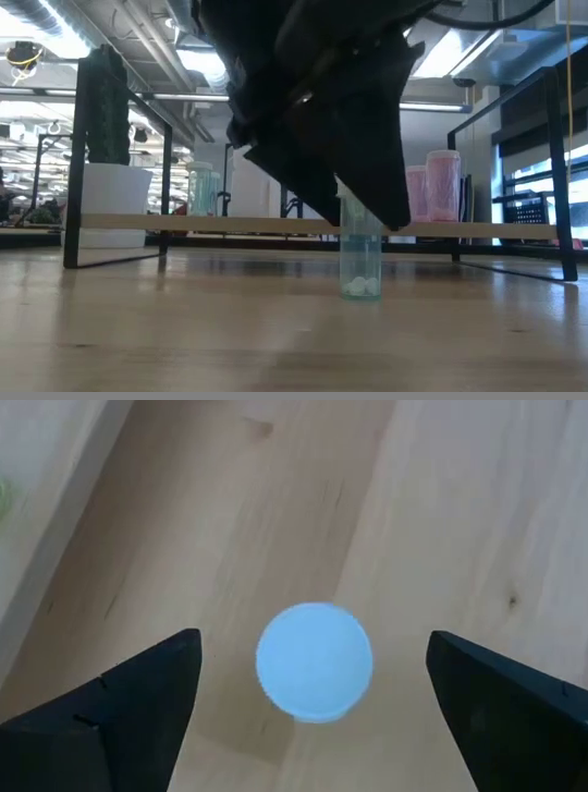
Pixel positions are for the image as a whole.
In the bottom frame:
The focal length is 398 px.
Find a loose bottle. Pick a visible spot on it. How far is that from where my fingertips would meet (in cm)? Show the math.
Where the fingertips would meet: pixel (314, 653), depth ≈ 11.0 cm
Loose bottle: pixel (314, 663), depth ≈ 9.1 cm
Ahead = object depth - fingertip depth = 9.1 - 11.0 = -1.9 cm
Right of the fingertips ≈ -0.2 cm
Down from the fingertips ≈ -0.1 cm
Total distance = √(ahead² + right² + down²) = √((-1.9)² + (-0.2)² + (-0.1)²) = 1.9 cm
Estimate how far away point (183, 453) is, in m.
0.17
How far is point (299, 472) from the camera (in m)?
0.17
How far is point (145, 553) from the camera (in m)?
0.16
